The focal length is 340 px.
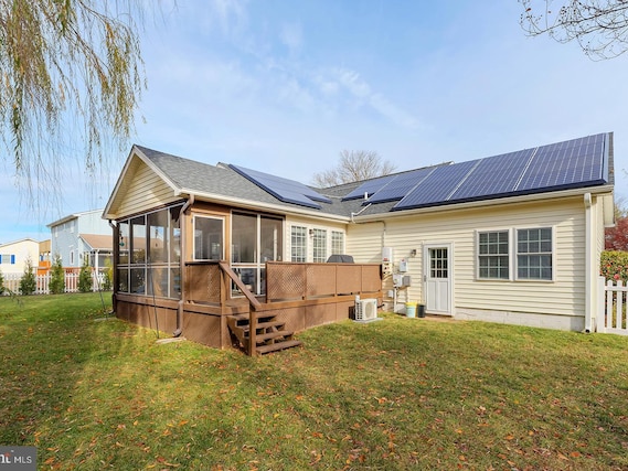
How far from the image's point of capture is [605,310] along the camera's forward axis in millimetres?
7900

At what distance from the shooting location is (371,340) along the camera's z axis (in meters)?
7.18

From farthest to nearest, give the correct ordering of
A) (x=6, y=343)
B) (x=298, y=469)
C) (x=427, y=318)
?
(x=427, y=318) > (x=6, y=343) > (x=298, y=469)

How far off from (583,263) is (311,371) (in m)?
6.50

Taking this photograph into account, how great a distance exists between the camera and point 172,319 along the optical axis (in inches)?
302

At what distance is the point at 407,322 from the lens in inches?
348

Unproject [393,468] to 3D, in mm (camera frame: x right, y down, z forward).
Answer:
(688, 2014, 2944)

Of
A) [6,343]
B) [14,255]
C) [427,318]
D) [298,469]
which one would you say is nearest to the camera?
[298,469]

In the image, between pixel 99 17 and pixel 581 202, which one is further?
pixel 581 202

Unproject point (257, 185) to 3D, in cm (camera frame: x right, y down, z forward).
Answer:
(-167, -148, 1014)

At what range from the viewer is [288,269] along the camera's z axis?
7534mm

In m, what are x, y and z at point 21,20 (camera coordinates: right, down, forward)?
(-2.25, -1.65, 2.61)

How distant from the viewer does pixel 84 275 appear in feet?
54.5

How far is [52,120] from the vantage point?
311 cm

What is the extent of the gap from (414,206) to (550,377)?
18.7 feet

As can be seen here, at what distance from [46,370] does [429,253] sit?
29.5 ft

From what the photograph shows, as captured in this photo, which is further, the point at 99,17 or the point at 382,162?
the point at 382,162

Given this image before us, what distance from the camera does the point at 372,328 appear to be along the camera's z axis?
8299 millimetres

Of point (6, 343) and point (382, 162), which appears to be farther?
point (382, 162)

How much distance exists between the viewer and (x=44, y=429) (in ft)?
11.7

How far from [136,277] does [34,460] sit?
274 inches

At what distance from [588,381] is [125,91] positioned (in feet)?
22.9

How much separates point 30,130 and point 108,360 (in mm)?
4409
